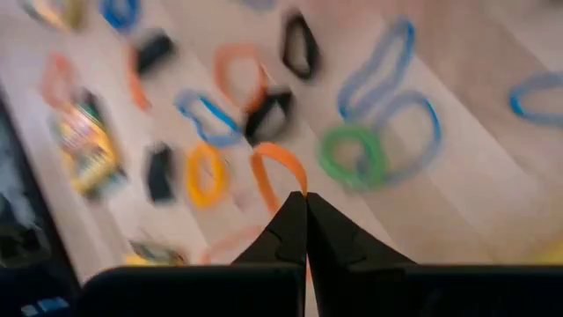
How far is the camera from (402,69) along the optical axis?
0.673 ft

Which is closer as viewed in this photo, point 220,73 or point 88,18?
point 220,73

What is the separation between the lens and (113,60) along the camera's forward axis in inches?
12.55

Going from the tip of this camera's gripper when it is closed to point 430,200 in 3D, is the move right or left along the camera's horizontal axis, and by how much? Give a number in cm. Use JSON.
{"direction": "right", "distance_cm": 9.3}

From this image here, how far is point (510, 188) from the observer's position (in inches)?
7.05

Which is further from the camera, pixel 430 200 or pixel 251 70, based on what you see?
pixel 251 70

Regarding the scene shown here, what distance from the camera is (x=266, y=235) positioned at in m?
0.071

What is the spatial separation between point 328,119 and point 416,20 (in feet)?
0.305

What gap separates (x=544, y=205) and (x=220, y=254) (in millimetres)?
240

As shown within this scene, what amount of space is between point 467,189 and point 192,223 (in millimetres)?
229

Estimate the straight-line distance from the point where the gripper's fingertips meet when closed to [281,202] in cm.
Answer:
13.1

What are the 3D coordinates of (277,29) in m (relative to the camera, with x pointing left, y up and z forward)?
(0.003, 0.109, 0.243)

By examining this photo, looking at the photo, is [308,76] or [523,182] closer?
[523,182]

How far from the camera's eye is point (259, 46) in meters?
0.250

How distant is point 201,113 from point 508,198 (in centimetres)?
24.7

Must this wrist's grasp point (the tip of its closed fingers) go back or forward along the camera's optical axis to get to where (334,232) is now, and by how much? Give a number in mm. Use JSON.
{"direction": "back", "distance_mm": 36}

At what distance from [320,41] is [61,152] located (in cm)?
33.9

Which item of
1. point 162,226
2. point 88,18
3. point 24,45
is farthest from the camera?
point 24,45

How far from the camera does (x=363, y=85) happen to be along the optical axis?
0.215m

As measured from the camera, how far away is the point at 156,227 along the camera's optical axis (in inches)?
11.38

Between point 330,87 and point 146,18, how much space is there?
0.218 metres

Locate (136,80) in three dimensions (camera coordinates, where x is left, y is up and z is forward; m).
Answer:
(0.154, 0.082, 0.304)

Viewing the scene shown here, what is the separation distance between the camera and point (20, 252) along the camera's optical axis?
33.3 centimetres

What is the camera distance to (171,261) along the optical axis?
0.280 m

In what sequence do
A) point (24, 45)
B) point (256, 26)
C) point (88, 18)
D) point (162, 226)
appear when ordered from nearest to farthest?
1. point (256, 26)
2. point (162, 226)
3. point (88, 18)
4. point (24, 45)

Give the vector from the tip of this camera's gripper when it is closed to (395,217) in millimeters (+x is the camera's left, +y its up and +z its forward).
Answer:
(-72, -25, 95)

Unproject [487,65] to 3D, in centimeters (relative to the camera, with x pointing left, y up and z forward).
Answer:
(-13.6, 6.0, 18.5)
